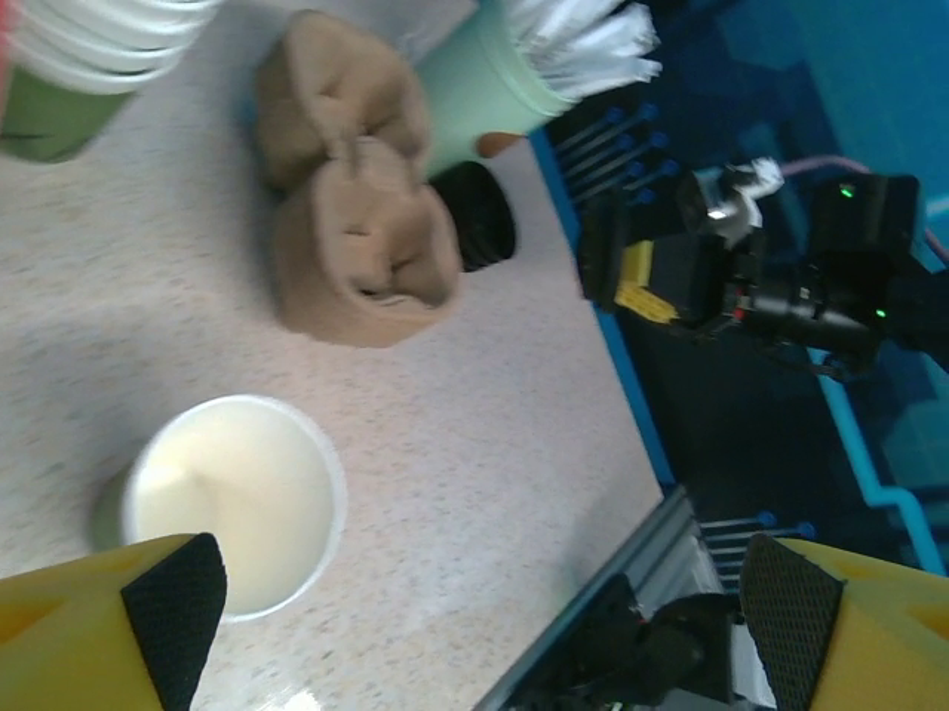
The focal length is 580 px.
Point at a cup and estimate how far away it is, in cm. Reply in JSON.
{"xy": [242, 470], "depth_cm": 29.1}
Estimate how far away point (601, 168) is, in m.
0.75
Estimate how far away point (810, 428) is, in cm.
65.9
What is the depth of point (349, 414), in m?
0.41
